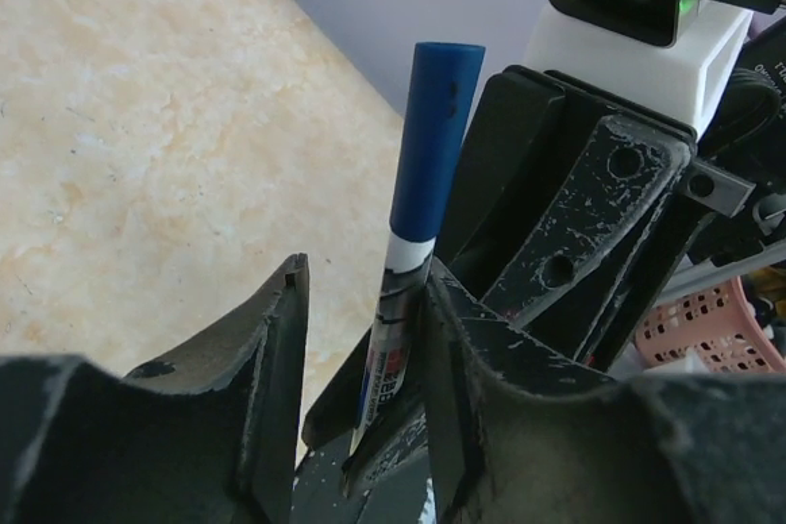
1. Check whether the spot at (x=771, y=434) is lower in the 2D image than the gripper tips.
Yes.
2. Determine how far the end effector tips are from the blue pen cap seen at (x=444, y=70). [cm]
The gap is 7.4 cm.
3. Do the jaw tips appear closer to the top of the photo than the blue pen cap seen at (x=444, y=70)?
No.
